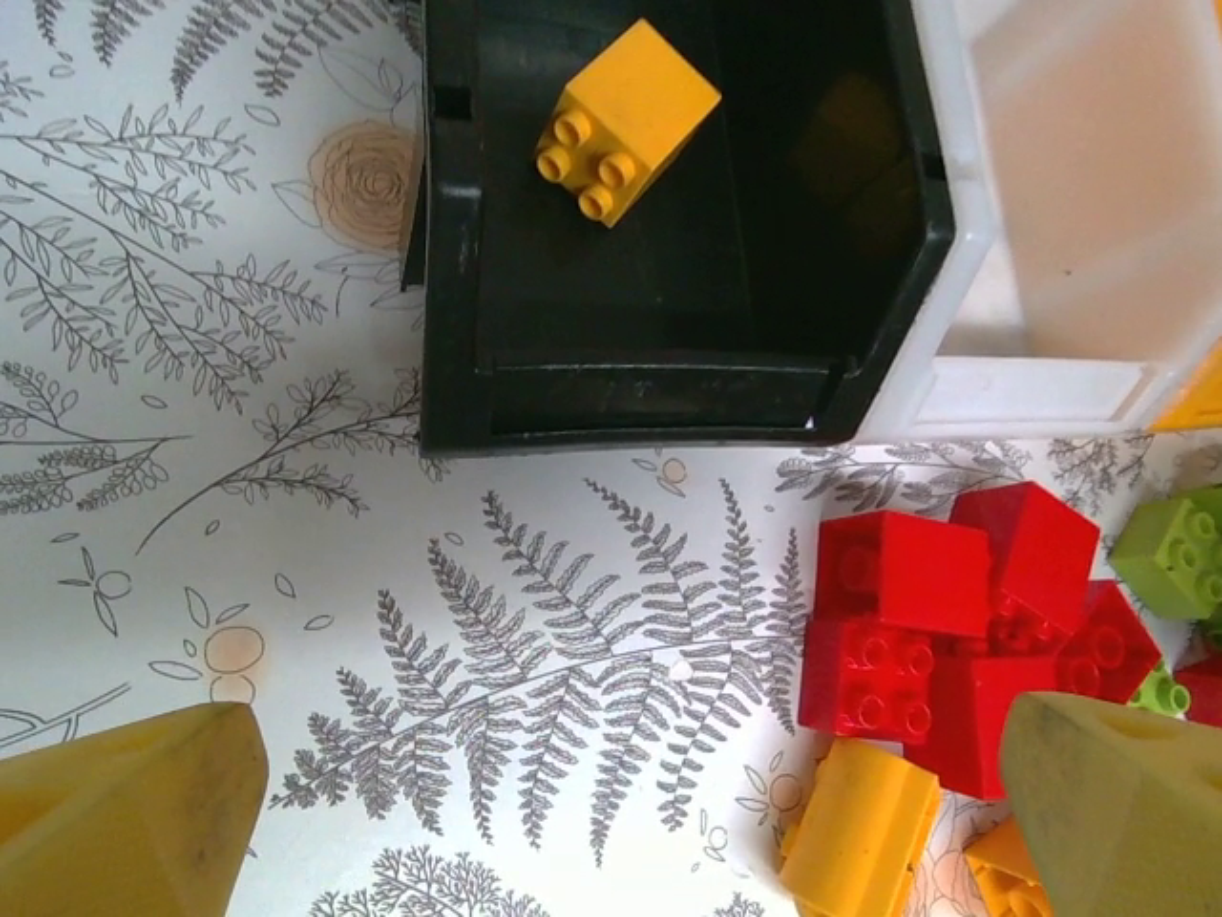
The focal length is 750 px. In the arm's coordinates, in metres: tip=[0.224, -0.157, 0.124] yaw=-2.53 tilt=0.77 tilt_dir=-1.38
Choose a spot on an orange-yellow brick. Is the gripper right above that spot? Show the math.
Orange-yellow brick: at (854, 849)
Spot straight below the gripper: (474, 683)
Gap right in the image ≈ 0.095 m
Gap up in the image ≈ -0.042 m
Image right, in the arm's axes = (cos(yaw), sin(yaw)) = (cos(-2.53), sin(-2.53)) = (-0.819, -0.574)
Image up, in the arm's axes = (-sin(yaw), cos(yaw)) = (0.574, -0.819)
Move = gap right · image right + gap up · image up = 0.095 · (-0.819, -0.574) + (-0.042) · (0.574, -0.819) = (-0.102, -0.020) m
Goal = tip + move = (0.224, -0.157) + (-0.102, -0.020) = (0.122, -0.177) m
Distance to move = √((-0.102)² + (-0.020)²) = 0.104 m
Lined up (within 0.02 m)? 0.104 ≥ 0.02, so no
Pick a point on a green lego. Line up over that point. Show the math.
Green lego: at (1169, 549)
Spot straight below the gripper: (474, 683)
Gap right in the image ≈ 0.243 m
Gap up in the image ≈ 0.040 m
Image right, in the arm's axes = (cos(yaw), sin(yaw)) = (cos(-2.53), sin(-2.53)) = (-0.819, -0.574)
Image up, in the arm's axes = (-sin(yaw), cos(yaw)) = (0.574, -0.819)
Move = gap right · image right + gap up · image up = 0.243 · (-0.819, -0.574) + 0.040 · (0.574, -0.819) = (-0.176, -0.172) m
Goal = tip + move = (0.224, -0.157) + (-0.176, -0.172) = (0.048, -0.329) m
Distance to move = √((-0.176)² + (-0.172)²) = 0.246 m
Lined up before the move (within 0.02 m)? 0.246 ≥ 0.02, so no
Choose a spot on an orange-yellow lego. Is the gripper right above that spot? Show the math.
Orange-yellow lego: at (625, 115)
Spot straight below the gripper: (474, 683)
Gap right in the image ≈ 0.027 m
Gap up in the image ≈ 0.147 m
Image right, in the arm's axes = (cos(yaw), sin(yaw)) = (cos(-2.53), sin(-2.53)) = (-0.819, -0.574)
Image up, in the arm's axes = (-sin(yaw), cos(yaw)) = (0.574, -0.819)
Move = gap right · image right + gap up · image up = 0.027 · (-0.819, -0.574) + 0.147 · (0.574, -0.819) = (0.062, -0.136) m
Goal = tip + move = (0.224, -0.157) + (0.062, -0.136) = (0.286, -0.293) m
Distance to move = √(0.062² + (-0.136)²) = 0.149 m
Lined up (within 0.02 m)? 0.149 ≥ 0.02, so no
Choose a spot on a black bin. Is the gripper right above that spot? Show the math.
Black bin: at (745, 306)
Spot straight below the gripper: (474, 683)
Gap right in the image ≈ 0.082 m
Gap up in the image ≈ 0.115 m
Image right, in the arm's axes = (cos(yaw), sin(yaw)) = (cos(-2.53), sin(-2.53)) = (-0.819, -0.574)
Image up, in the arm's axes = (-sin(yaw), cos(yaw)) = (0.574, -0.819)
Move = gap right · image right + gap up · image up = 0.082 · (-0.819, -0.574) + 0.115 · (0.574, -0.819) = (-0.001, -0.141) m
Goal = tip + move = (0.224, -0.157) + (-0.001, -0.141) = (0.223, -0.298) m
Distance to move = √((-0.001)² + (-0.141)²) = 0.141 m
Lined up (within 0.02 m)? 0.141 ≥ 0.02, so no
